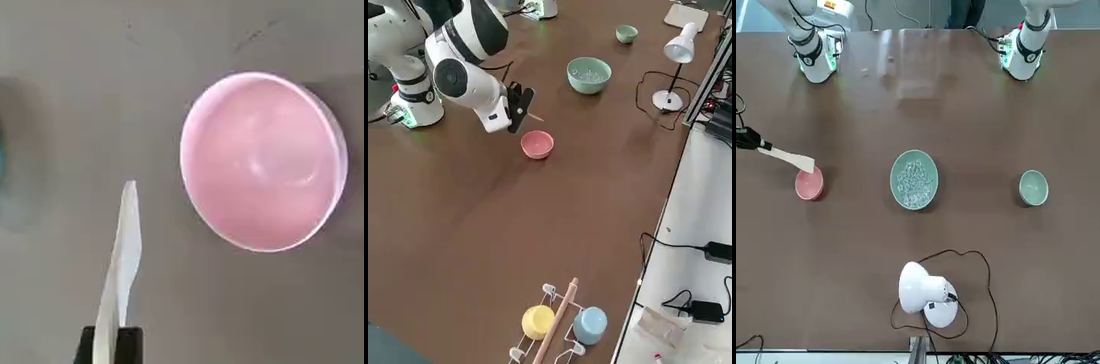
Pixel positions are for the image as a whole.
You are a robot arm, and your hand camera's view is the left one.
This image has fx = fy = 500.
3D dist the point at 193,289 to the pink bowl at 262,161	15.0 cm
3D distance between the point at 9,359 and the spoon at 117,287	65.0 cm
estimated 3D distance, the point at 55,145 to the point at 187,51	21.5 cm
